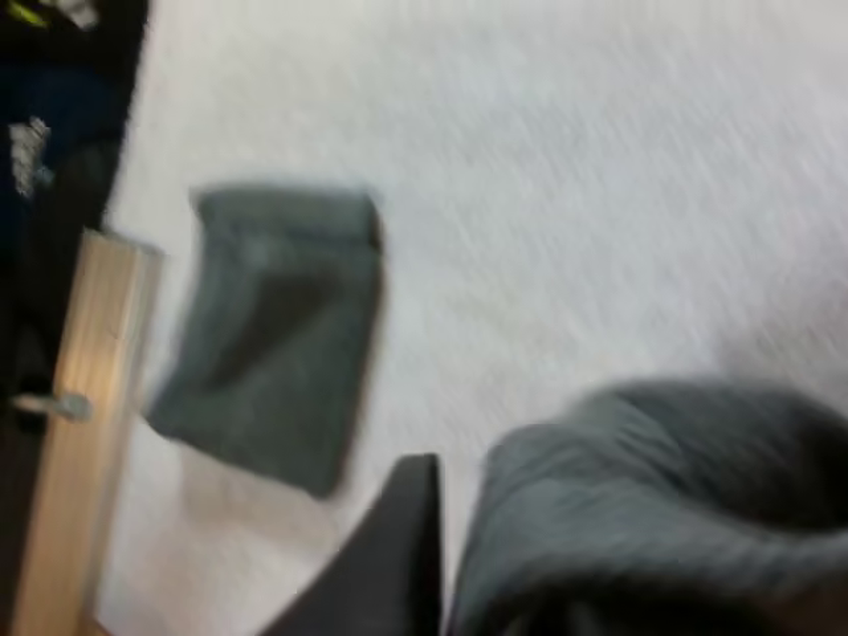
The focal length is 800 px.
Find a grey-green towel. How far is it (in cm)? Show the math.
Location: (260, 394)
Endpoints: (240, 465), (305, 189)
Size in pixels = √((305 - 240)² + (465 - 189)²) = 284 px
Real size ≈ 16.2 cm
Depth = focal length × real size / size in pixels = 800 × 16.2 / 284 = 45.6 cm
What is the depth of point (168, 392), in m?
0.488
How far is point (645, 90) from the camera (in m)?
0.342
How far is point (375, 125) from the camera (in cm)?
44.2
